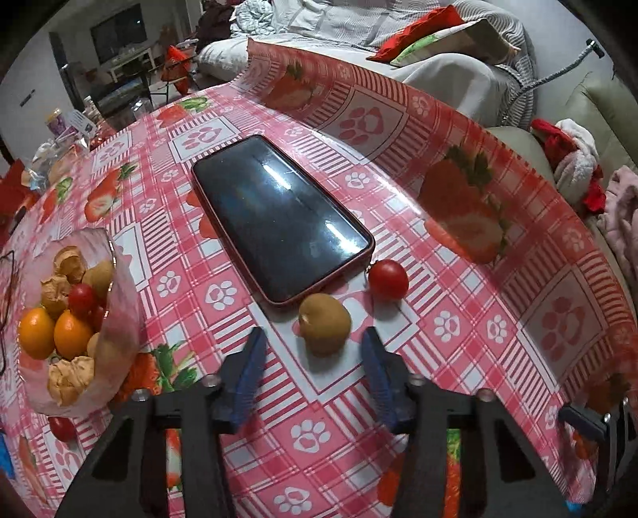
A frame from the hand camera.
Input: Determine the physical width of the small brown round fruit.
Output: 2.5 cm.
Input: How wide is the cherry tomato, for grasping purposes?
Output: 2.2 cm.
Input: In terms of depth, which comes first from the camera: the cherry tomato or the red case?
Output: The cherry tomato.
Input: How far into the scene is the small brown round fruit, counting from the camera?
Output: 10.6 cm.
